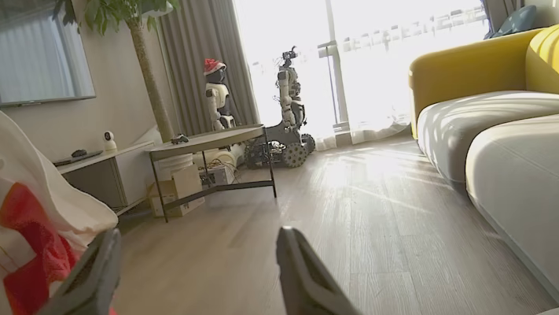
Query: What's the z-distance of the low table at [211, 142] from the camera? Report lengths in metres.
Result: 2.226
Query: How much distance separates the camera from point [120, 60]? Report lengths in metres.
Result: 2.956
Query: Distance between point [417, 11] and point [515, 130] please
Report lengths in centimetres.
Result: 256.4
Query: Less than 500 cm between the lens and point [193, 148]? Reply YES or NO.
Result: YES.
